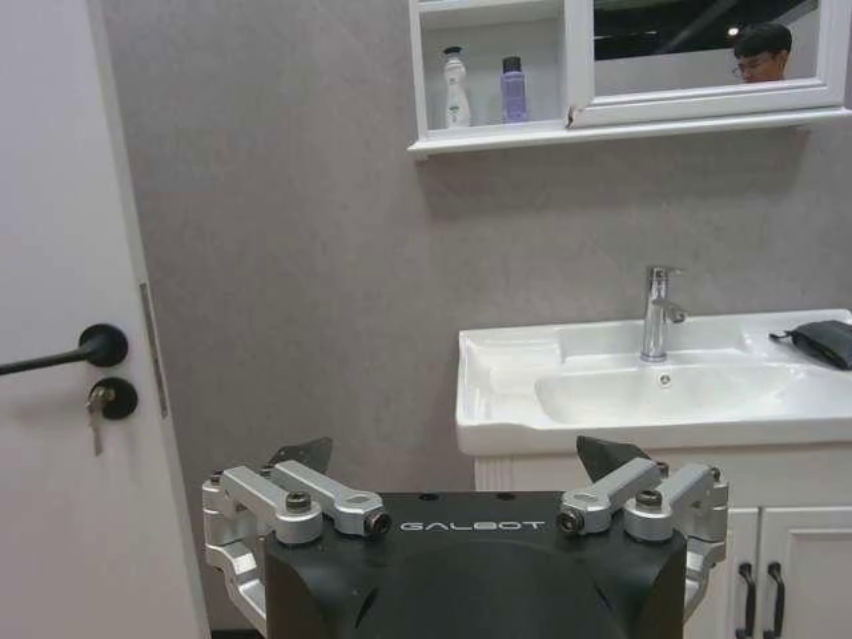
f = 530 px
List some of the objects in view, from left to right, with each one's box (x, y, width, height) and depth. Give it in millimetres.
white door: [0, 0, 208, 639], 649 mm
silver key: [87, 386, 27, 71], 599 mm
white vanity cabinet: [409, 0, 443, 158], 958 mm
white bottle: [443, 47, 28, 82], 981 mm
white sink: [457, 310, 395, 147], 1006 mm
white vanity cabinet: [475, 443, 377, 196], 702 mm
purple bottle: [501, 56, 28, 68], 972 mm
silver faucet: [640, 266, 47, 96], 1030 mm
white door: [684, 509, 75, 130], 738 mm
white door: [759, 507, 93, 132], 713 mm

